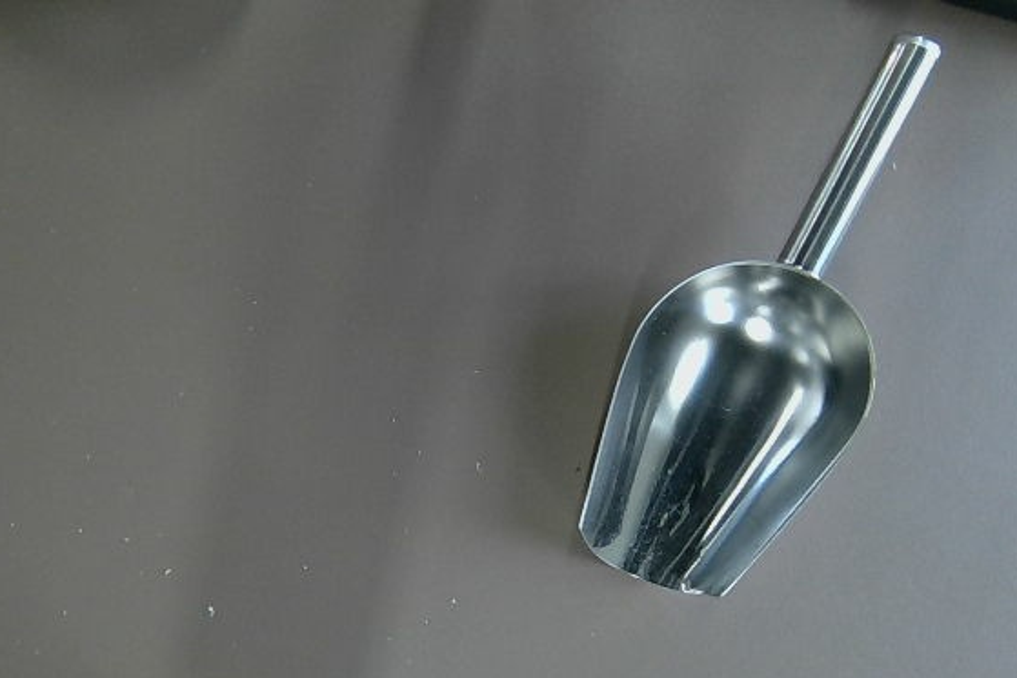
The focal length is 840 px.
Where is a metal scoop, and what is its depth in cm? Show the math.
Location: (743, 386)
Opposite edges: (722, 265), (872, 381)
Span in pixels = sqrt((872 - 722)^2 + (381 - 265)^2) = 190 px
True span: about 7.4 cm
Distance from the camera = focal length * true span / span in pixels = 840 * 7.4 / 190 = 32.7 cm
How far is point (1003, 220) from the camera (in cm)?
36.6
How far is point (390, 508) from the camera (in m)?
0.386
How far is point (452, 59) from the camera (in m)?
0.374
